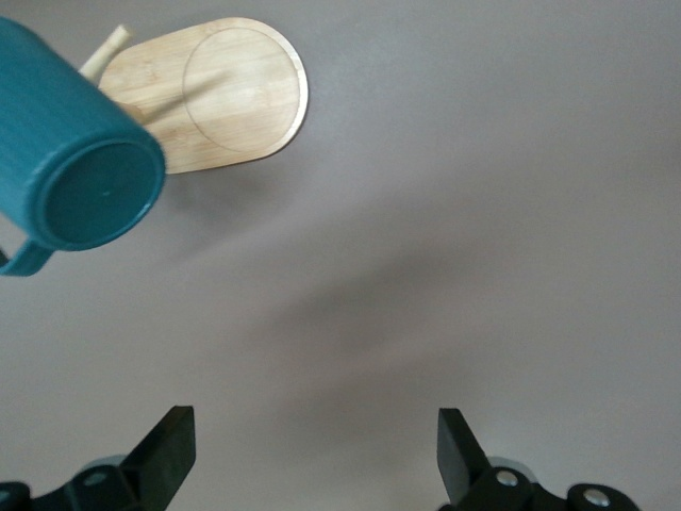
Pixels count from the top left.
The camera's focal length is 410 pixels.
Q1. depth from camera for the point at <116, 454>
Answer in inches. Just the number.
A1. 21.5

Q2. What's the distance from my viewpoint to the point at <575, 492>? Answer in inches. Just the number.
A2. 3.9

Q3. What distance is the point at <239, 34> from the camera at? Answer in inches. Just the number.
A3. 16.0

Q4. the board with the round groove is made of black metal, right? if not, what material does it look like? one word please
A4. wood

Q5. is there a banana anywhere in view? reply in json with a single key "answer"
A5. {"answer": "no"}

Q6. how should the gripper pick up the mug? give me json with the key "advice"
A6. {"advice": "move over to the mug, grip it firmly by the handle or around the sides, and lift gently so it doesn't knock the stick next to it"}

